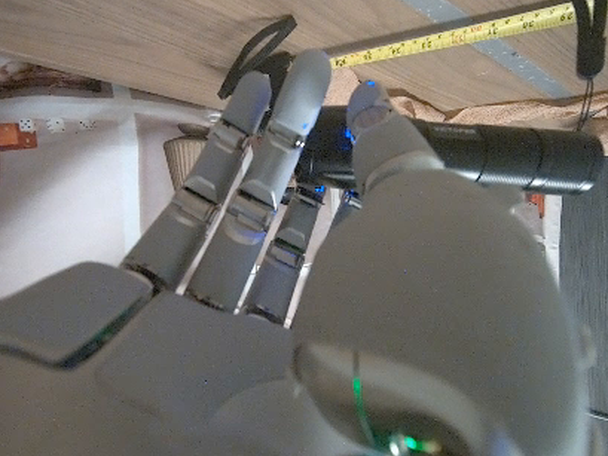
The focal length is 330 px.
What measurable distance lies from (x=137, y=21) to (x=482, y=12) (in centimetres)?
28.1

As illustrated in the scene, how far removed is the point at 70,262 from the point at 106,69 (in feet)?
0.627

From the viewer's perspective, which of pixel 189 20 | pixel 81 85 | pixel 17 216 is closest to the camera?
pixel 189 20

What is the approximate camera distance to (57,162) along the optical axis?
32.8cm

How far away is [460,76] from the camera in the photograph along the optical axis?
0.381 m

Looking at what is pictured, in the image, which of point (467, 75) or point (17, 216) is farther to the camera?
point (467, 75)

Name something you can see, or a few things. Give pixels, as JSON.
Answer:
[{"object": "black cylindrical flashlight", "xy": [503, 153]}]

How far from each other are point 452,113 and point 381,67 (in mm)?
170

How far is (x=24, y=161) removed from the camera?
0.315m

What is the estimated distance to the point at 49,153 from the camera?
326 mm

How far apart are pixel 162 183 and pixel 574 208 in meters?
2.005

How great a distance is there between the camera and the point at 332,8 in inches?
10.48

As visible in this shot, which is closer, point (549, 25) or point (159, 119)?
point (549, 25)

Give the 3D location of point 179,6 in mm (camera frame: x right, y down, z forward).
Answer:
(-97, -158, 255)

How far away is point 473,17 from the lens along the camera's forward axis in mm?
285

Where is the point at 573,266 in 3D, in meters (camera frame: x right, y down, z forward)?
(1.325, 0.180, 1.712)

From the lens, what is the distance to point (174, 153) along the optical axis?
0.394 m

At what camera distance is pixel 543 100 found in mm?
449
